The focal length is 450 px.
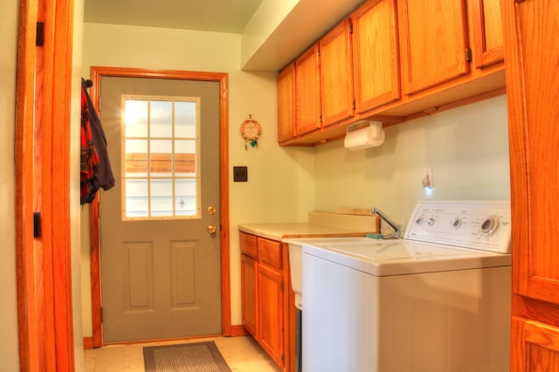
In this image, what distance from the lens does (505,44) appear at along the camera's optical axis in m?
1.08

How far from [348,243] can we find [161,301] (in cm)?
184

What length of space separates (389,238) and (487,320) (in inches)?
32.0

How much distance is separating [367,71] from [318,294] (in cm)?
113

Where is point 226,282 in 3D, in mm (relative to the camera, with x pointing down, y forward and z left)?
(745, 3455, 408)

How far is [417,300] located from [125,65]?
2.74 m

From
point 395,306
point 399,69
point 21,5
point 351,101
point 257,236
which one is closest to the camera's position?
point 21,5

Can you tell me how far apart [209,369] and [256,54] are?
6.99 ft

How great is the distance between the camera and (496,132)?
1.84 metres

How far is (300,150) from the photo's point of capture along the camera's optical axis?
3664 mm

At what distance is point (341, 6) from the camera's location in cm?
238

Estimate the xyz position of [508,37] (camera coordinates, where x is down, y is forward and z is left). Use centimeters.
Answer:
(-35, 106, -54)

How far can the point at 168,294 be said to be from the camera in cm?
337

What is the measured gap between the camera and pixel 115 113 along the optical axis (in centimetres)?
329

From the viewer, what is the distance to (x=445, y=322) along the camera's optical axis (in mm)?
1506

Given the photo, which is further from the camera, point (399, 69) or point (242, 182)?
point (242, 182)

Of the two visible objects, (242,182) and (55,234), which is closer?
(55,234)

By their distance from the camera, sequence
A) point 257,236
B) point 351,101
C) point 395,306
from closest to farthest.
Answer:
1. point 395,306
2. point 351,101
3. point 257,236

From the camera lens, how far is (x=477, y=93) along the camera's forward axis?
187 cm

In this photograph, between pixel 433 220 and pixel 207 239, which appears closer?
pixel 433 220

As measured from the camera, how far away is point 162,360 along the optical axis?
2.96m

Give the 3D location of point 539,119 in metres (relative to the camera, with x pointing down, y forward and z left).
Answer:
(-0.15, 0.99, -0.58)

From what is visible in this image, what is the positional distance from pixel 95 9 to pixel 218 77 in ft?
3.16
